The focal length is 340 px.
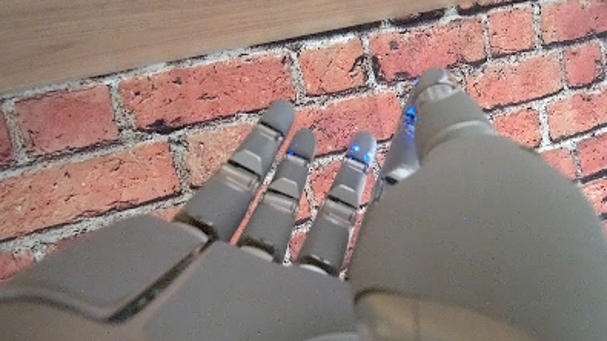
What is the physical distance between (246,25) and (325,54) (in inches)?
4.76

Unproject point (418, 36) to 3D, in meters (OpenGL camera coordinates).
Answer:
(0.163, 0.173, -0.469)

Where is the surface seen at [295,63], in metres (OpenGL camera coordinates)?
(-0.007, 0.124, -0.441)

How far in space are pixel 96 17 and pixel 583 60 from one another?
66.7 centimetres

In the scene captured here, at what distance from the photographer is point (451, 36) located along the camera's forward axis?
1.567ft

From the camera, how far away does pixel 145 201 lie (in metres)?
0.412

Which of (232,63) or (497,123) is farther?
(497,123)

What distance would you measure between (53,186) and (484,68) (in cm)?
56.7

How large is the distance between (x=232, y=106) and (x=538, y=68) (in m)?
0.468

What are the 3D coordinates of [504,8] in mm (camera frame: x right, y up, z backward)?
(305, 226, -494)

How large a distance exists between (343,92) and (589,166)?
446 mm

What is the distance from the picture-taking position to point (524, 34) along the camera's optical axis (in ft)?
1.643

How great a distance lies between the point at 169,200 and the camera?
0.416 meters

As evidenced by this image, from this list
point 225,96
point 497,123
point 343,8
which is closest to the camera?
point 343,8

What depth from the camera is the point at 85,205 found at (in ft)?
1.320

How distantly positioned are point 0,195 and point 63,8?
0.233 m

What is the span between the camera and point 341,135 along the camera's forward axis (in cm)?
45.2

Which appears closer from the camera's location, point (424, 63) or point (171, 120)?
point (171, 120)

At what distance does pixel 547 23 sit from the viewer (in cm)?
50.9

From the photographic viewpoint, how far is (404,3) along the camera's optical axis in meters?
0.414

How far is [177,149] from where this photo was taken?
1.370 ft

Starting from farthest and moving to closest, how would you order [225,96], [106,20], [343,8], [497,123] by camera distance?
[497,123] → [225,96] → [343,8] → [106,20]
